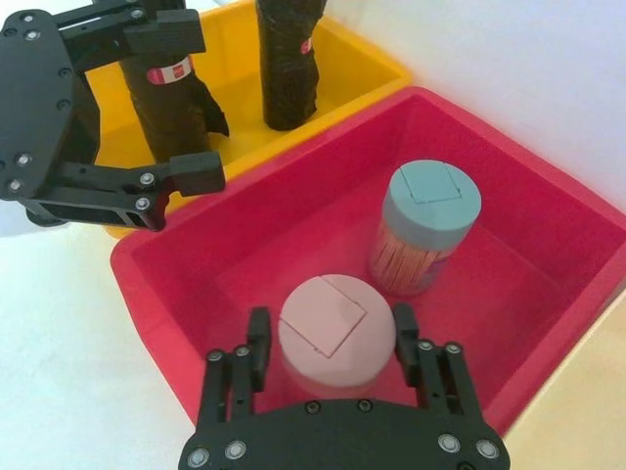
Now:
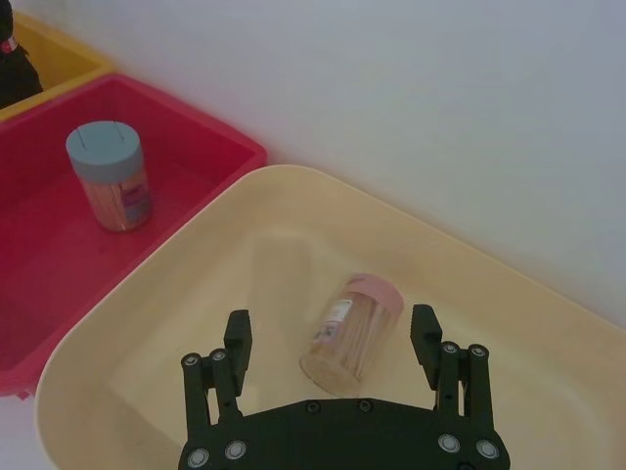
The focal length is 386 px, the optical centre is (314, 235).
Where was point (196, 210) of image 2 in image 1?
[568, 326]
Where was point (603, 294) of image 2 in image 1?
out of view
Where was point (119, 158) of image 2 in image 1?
[459, 222]
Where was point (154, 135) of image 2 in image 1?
hidden
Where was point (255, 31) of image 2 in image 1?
out of view
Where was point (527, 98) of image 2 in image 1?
out of view
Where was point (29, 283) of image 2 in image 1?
hidden
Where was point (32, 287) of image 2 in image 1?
hidden
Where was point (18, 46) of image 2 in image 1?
[311, 48]
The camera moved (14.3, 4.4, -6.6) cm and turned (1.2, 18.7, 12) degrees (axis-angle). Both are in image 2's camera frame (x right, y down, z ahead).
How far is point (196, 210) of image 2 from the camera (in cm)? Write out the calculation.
Match in image 1: (568, 326)
Lens distortion: small
Corrected for the turn = (568, 326) rotated by (-1.2, -18.7, -12) degrees = (428, 286)
Shift in x = 428 − 196 = 232 px
Pixels from centre = 428 − 314 = 114 px
Depth = (focal length × move right − pixels from centre × move ahead) / shift = (386 × 14.3 − 114 × (-6.6)) / 232 = (5519.8 − (-752.4)) / 232 = 6272.2 / 232 = 27.0 cm
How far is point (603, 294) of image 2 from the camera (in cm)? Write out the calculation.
Match in image 1: out of view, so can't triangulate
Estimated depth ≈ 27.7 cm
